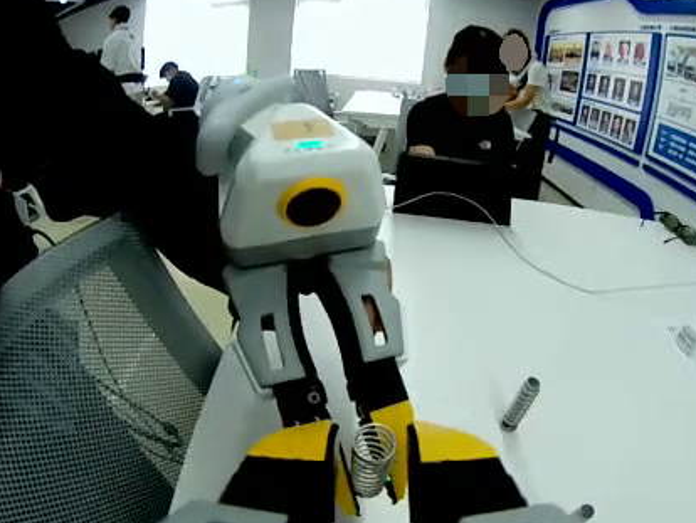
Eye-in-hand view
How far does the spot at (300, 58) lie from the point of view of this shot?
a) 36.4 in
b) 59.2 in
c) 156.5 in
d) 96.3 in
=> c
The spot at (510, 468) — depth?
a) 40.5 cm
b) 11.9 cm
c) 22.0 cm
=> c
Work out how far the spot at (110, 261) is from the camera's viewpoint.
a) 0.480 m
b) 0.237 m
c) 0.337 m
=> b
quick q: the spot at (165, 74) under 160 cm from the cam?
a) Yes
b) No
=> b
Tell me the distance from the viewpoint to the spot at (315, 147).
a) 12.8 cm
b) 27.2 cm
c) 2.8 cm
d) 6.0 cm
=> a
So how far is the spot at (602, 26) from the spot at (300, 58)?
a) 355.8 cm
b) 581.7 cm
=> a
